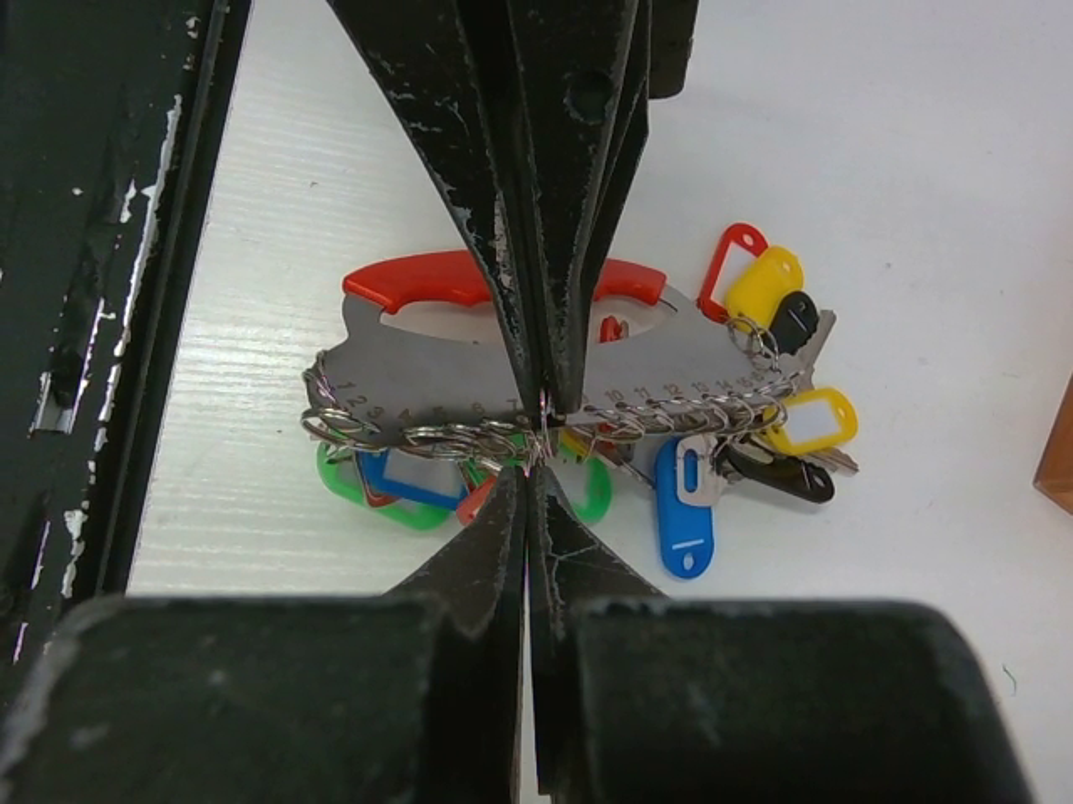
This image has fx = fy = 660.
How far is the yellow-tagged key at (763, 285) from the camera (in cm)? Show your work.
Real size ≈ 1.7 cm
Opposite edges: (746, 270), (779, 300)
Apparent size = √((779 - 746)² + (300 - 270)²) = 45 px
Depth = focal length · real size / apparent size = 660 · 1.7 / 45 = 24.9 cm
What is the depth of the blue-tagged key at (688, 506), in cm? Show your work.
Real size ≈ 1.9 cm
Opposite edges: (658, 506), (713, 506)
Apparent size = 713 - 658 = 55 px
Depth = focal length · real size / apparent size = 660 · 1.9 / 55 = 22.8 cm
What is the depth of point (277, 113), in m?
0.232
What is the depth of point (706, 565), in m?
0.218
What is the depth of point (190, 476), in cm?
19.7
